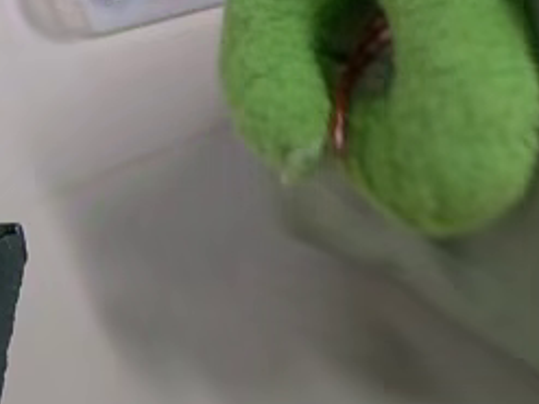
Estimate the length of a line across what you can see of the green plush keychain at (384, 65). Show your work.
Real size ≈ 5.1 cm
Edge pixels: (231, 107), (526, 27)
Size in the image = √((526 − 231)² + (107 − 27)²) = 306 px
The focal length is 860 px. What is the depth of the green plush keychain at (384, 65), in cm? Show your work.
Distance = focal length × real size ÷ size in the image = 860 × 5.1 ÷ 306 = 14.3 cm
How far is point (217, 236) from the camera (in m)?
0.248
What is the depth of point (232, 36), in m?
0.156
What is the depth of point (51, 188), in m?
0.280
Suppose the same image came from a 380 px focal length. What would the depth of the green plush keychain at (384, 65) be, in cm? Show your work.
Distance = focal length × real size ÷ size in the image = 380 × 5.1 ÷ 306 = 6.3 cm
